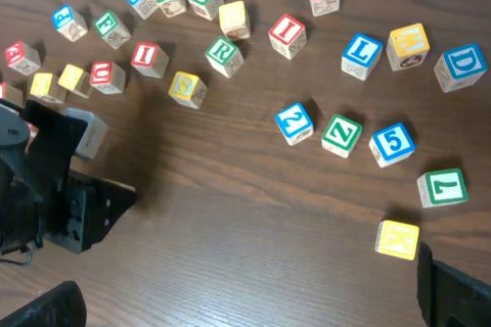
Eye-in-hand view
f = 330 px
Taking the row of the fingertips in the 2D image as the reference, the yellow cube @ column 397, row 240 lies above it.
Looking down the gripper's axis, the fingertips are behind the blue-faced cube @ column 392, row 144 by 22.6 cm.
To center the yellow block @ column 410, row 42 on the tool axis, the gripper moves 16.6 cm right and 5.7 cm up.
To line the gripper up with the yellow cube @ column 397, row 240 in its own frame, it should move 14.0 cm right and 10.5 cm down.
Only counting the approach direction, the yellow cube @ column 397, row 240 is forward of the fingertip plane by 17.7 cm.
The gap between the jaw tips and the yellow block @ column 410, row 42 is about 33.2 cm.
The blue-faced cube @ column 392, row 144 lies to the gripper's right.
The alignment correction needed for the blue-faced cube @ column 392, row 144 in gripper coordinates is 14.2 cm right and 3.1 cm down.
